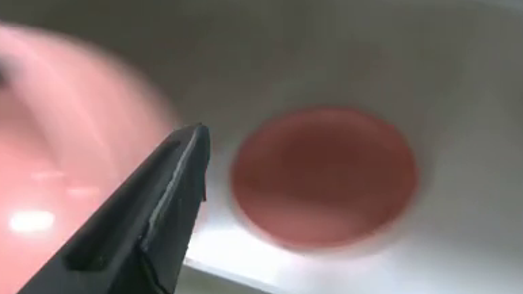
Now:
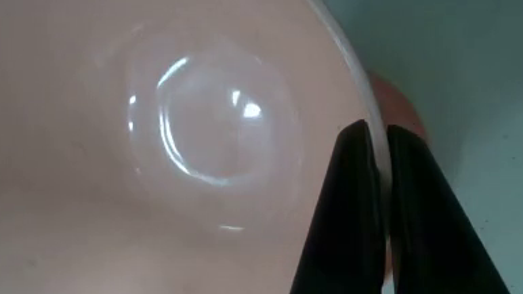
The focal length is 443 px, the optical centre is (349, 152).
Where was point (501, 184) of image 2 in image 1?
[452, 193]
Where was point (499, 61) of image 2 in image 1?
[458, 131]
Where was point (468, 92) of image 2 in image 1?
[439, 145]
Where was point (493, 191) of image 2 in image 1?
[447, 195]
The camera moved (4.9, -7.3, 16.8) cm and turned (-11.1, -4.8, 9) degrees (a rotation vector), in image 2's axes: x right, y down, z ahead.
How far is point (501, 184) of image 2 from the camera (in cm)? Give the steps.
Same point in image 1: (452, 193)
Lens distortion: small
Without the rotation = (452, 193) rotated by (11.1, 4.8, -9) degrees = (491, 87)
Parallax in y = 87 - 184 = -97 px
Pixels from centre = 87 - 152 = -65 px
Depth = (focal length * move down - pixels from centre * move ahead) / parallax = (443 * (-7.3) - (-65) * 16.8) / (-97) = (-3233.9 - (-1092)) / (-97) = -2141.9 / (-97) = 22.1 cm
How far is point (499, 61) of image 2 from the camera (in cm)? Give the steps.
Same point in image 1: (458, 131)
Lens distortion: small
Without the rotation = (458, 131) rotated by (11.1, 4.8, -9) degrees = (491, 21)
Parallax in y = 21 - 61 = -40 px
Pixels from centre = 21 - 152 = -131 px
Depth = (focal length * move down - pixels from centre * move ahead) / parallax = (443 * (-7.3) - (-131) * 16.8) / (-40) = (-3233.9 - (-2200.8)) / (-40) = -1033.1 / (-40) = 25.8 cm
